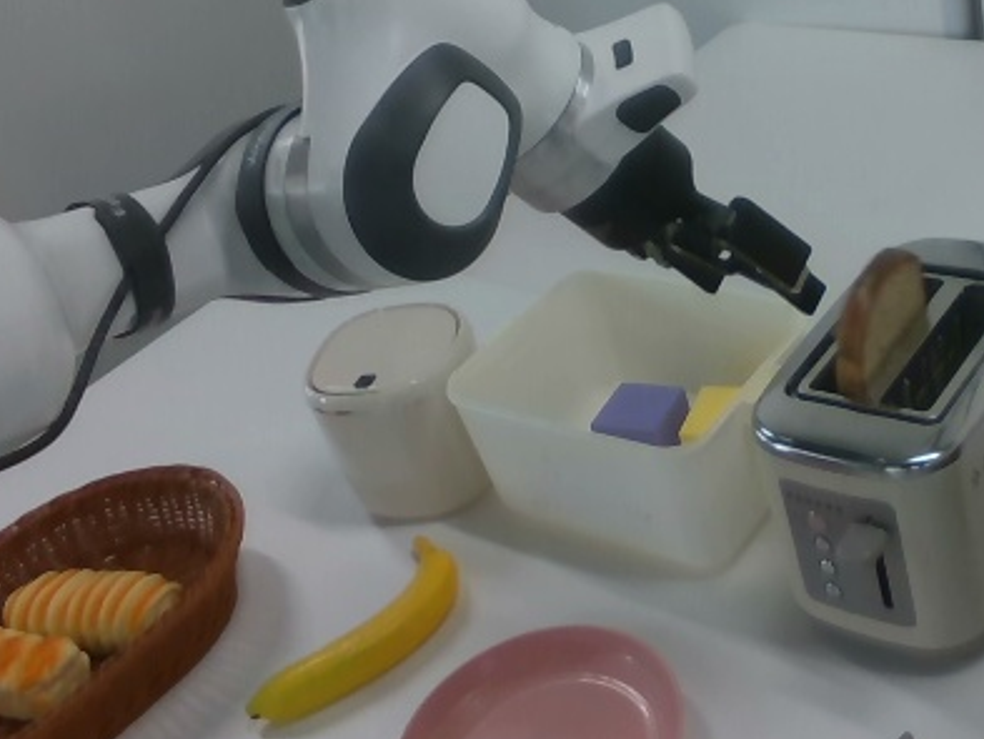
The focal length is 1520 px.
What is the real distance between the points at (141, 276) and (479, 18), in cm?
20.2
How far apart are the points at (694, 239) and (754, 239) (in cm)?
4.2
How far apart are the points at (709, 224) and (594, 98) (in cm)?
10.9
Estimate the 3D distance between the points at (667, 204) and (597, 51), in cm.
9.4
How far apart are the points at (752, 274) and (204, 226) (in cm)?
30.4
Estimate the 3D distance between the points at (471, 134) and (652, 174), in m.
0.141
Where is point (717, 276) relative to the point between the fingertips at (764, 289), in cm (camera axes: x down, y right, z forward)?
-0.8, -2.9, 2.9
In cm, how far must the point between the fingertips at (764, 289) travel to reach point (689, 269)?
5.0
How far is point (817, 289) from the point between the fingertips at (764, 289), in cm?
5.6
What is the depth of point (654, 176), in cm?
82.9
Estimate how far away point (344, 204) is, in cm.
69.3
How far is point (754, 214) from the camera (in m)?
0.839
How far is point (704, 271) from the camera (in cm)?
96.9
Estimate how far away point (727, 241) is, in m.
0.834
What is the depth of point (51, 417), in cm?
58.2
